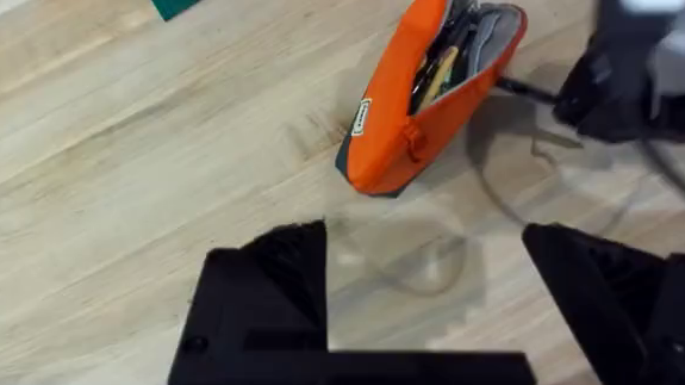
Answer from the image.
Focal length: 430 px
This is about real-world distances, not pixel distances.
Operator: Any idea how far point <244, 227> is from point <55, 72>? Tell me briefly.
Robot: About 28.2 cm.
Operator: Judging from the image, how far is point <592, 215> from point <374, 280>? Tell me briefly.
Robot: Roughly 23.7 cm.
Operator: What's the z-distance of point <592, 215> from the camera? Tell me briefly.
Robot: That's 46.1 cm.
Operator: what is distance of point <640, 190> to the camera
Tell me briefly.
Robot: 46.5 cm.
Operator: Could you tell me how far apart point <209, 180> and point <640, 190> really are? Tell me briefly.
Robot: 45.6 cm
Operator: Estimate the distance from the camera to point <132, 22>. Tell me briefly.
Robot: 48.9 cm from the camera.
